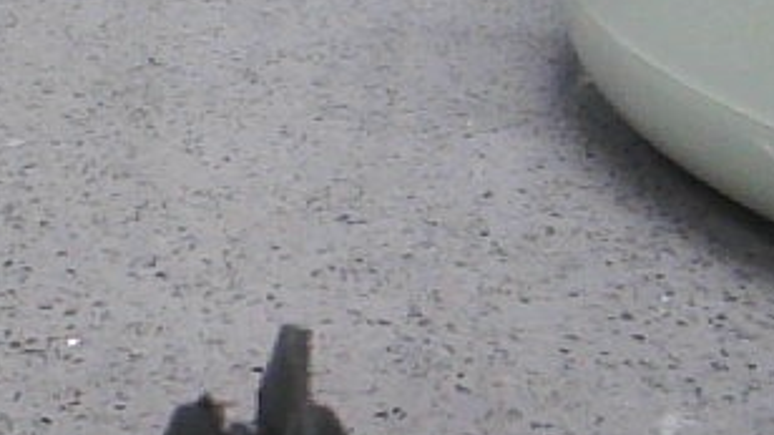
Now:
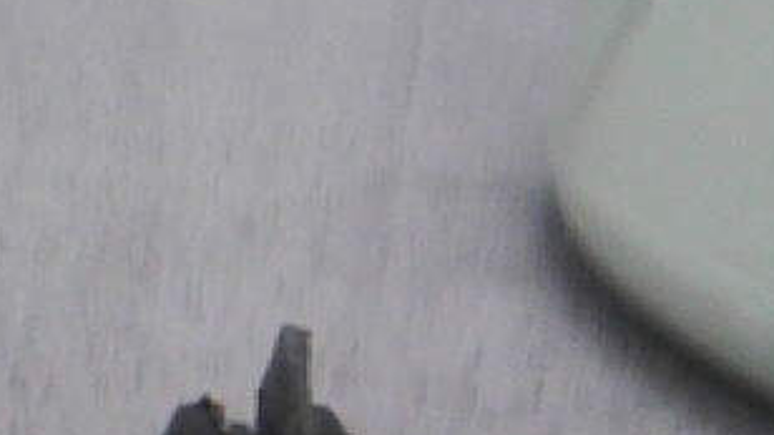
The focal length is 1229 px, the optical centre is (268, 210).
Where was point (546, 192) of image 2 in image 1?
[560, 37]
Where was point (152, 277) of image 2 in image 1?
[151, 121]
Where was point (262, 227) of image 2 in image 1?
[265, 74]
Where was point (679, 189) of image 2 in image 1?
[701, 14]
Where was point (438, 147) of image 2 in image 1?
out of view
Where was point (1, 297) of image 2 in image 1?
out of view
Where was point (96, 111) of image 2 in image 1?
out of view
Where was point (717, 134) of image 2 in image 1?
out of view
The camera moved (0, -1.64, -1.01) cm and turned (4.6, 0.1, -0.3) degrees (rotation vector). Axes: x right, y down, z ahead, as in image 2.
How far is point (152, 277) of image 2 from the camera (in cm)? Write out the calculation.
In image 1: (151, 121)
Lens distortion: small
With the camera's turn undone = (151, 121) rotated by (-4.6, -0.1, 0.3) degrees = (149, 219)
Parallax in y = 219 - 277 = -58 px
Pixels from centre = 219 - 210 = 9 px
Depth = (focal length * move down - pixels from centre * move ahead) / parallax = (1229 * (-1.64) - 9 * (-1.01)) / (-58) = (-2015.56 - (-9.09)) / (-58) = -2006.47 / (-58) = 34.6 cm
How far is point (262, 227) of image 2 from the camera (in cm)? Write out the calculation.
In image 1: (265, 74)
Lens distortion: small
With the camera's turn undone = (265, 74) rotated by (-4.6, -0.1, 0.3) degrees = (263, 173)
Parallax in y = 173 - 227 = -54 px
Pixels from centre = 173 - 210 = -37 px
Depth = (focal length * move down - pixels from centre * move ahead) / parallax = (1229 * (-1.64) - (-37) * (-1.01)) / (-54) = (-2015.56 - 37.37) / (-54) = -2052.93 / (-54) = 38.0 cm
